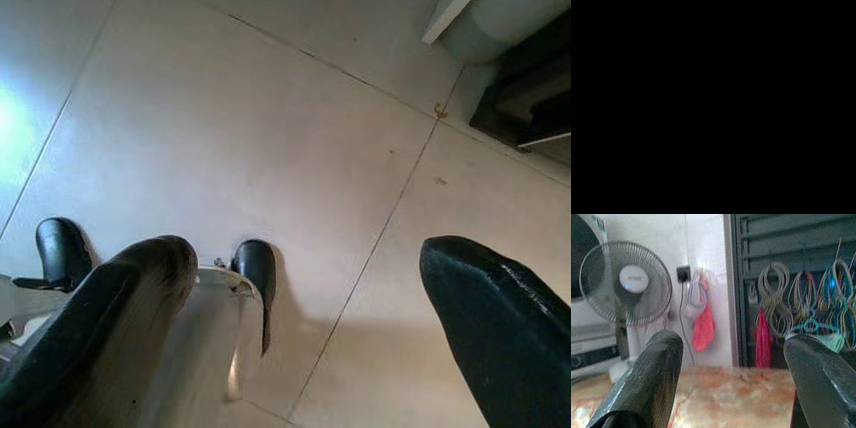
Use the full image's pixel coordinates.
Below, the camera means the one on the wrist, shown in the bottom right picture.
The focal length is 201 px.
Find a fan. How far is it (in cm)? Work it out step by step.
Pixel: (624, 283)
Endpoints: (601, 315), (670, 291)
Span in the image = √((670 - 601)² + (315 - 291)²) = 73 px
Real span ≈ 28.9 cm
Depth = focal length × real span / span in the image = 201 × 28.9 / 73 = 79.6 cm
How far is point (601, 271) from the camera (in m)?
0.759
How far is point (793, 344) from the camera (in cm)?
9.6
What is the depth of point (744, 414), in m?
0.505
